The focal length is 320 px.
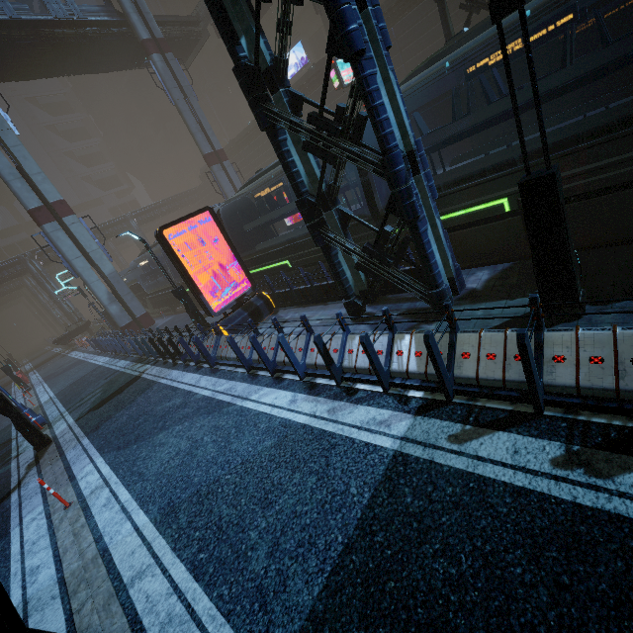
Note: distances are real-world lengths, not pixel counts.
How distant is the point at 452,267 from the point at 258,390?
5.71 metres

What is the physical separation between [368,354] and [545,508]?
304 centimetres

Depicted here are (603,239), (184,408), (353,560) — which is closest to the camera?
(353,560)

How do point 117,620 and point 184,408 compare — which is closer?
point 117,620

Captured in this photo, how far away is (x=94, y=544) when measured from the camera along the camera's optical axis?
5.93 metres

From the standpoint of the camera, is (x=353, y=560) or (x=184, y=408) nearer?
(x=353, y=560)

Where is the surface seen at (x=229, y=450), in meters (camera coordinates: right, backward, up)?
(-1.80, -6.59, -2.79)

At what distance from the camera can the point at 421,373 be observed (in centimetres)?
552

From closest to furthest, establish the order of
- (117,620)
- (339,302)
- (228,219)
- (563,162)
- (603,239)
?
(117,620) < (563,162) < (603,239) < (339,302) < (228,219)

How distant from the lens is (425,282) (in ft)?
28.8

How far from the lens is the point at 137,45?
87.8 feet

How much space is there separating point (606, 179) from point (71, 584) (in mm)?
12332

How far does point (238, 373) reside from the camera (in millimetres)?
9742

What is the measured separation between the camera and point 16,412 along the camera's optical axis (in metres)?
11.2

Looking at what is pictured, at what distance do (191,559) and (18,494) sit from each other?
852 cm

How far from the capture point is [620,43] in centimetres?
546

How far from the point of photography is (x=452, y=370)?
201 inches

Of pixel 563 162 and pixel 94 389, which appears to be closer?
pixel 563 162

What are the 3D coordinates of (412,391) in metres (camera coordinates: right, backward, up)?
(1.72, -5.63, -1.33)

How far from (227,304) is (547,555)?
37.4 ft

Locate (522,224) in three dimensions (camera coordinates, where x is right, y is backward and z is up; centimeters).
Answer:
(503, -772, 226)

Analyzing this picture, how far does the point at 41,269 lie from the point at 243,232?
40.1m

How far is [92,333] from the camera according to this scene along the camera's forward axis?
120 feet
